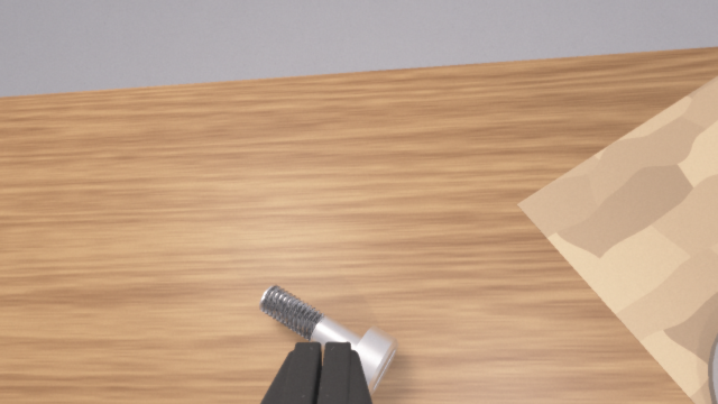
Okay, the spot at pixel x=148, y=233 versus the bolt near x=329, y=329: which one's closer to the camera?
the bolt near x=329, y=329

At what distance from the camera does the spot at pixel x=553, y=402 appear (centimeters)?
~21.8 centimeters

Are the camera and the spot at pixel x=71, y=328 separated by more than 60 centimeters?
nope

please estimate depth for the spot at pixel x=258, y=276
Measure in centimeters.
~26.2 centimeters

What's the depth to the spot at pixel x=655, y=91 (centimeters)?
~28.5 centimeters

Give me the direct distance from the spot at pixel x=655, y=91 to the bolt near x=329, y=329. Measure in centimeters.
~24.6 centimeters

